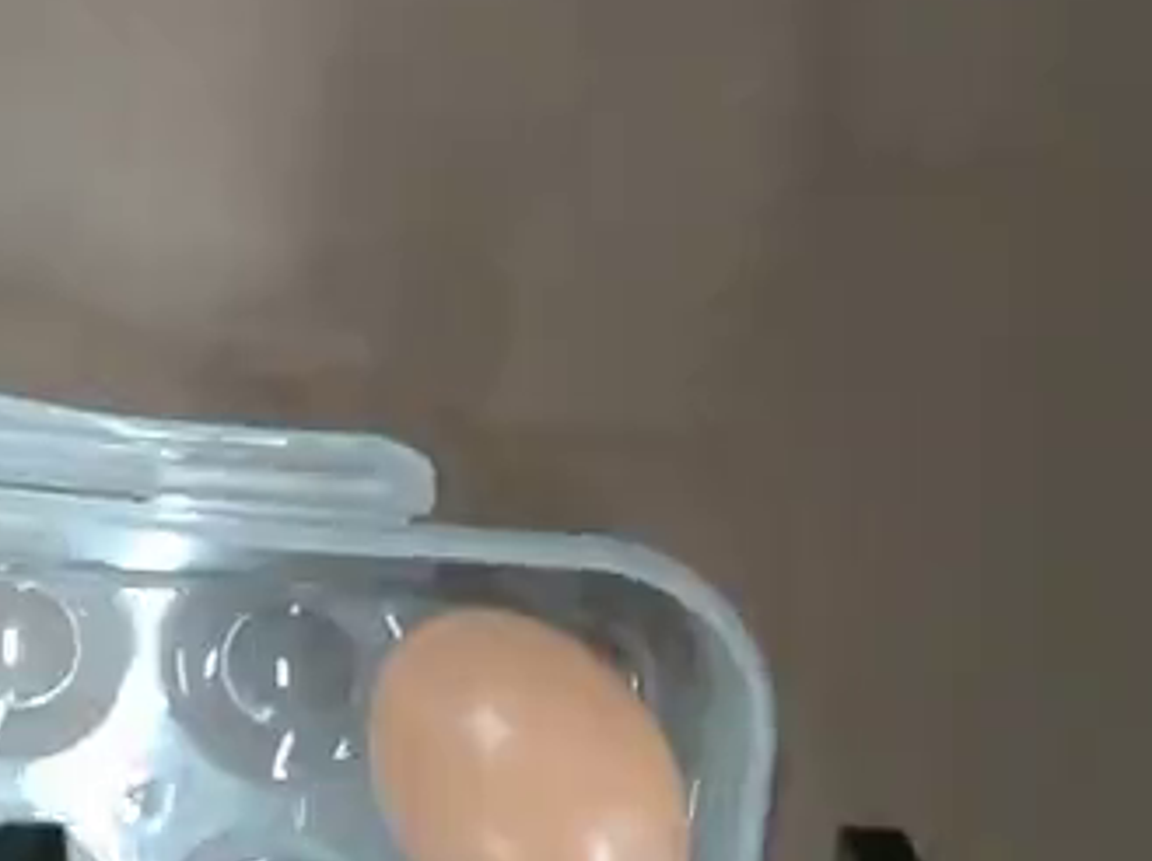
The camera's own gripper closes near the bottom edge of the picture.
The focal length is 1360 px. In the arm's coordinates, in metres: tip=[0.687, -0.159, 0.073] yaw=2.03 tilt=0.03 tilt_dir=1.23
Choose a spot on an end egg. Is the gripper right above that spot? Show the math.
End egg: pixel (526, 782)
Spot straight below the gripper: (472, 727)
Error right in the image ≈ 0.008 m
Error up in the image ≈ -0.007 m
Image right, in the arm's axes = (cos(yaw), sin(yaw)) = (cos(2.03), sin(2.03)) = (-0.443, 0.896)
Image up, in the arm's axes = (-sin(yaw), cos(yaw)) = (-0.896, -0.443)
Move = error right * image right + error up * image up = 0.008 * (-0.443, 0.896) + (-0.007) * (-0.896, -0.443) = (0.003, 0.010) m
New position = tip + move = (0.687, -0.159) + (0.003, 0.010) = (0.690, -0.149) m
Distance to move = sqrt(0.003^2 + 0.010^2) = 0.010 m
Lined up (within 0.02 m)? 0.010 < 0.02, so yes
